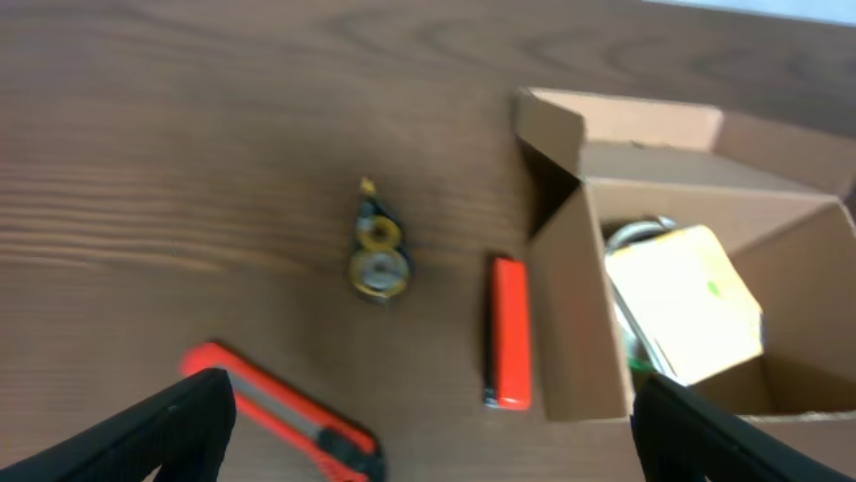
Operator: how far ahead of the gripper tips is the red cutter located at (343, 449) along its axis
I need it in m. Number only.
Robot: 0.108
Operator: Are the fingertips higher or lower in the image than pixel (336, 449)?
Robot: higher
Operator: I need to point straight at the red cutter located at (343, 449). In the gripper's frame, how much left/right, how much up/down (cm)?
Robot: left 5.3 / down 15.4
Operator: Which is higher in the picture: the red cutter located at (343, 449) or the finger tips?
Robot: the finger tips
